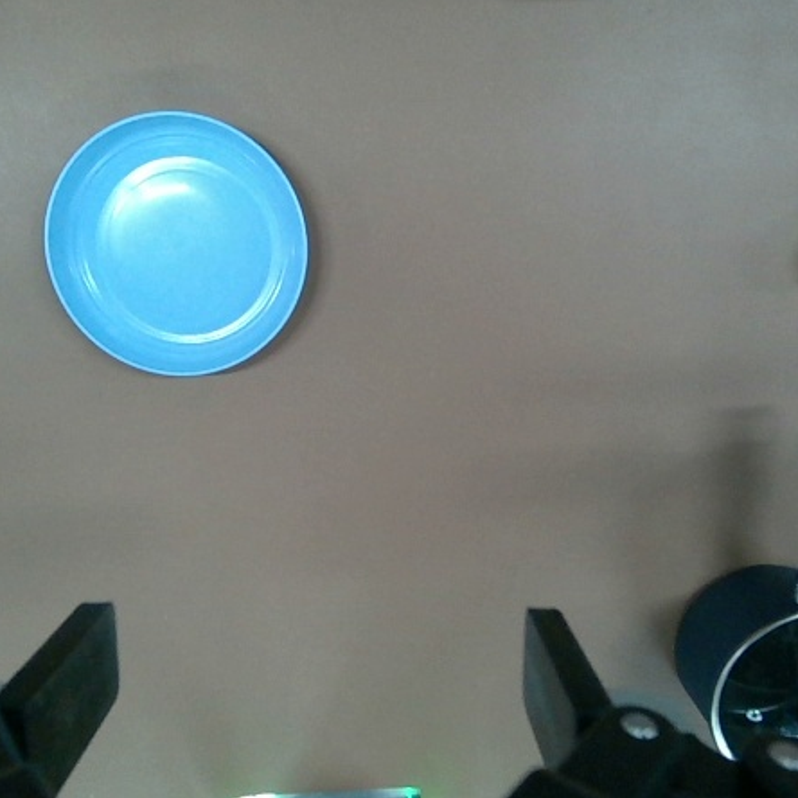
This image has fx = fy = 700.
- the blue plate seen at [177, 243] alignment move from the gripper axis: Left 140mm, then up 115mm
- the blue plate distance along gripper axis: 401mm
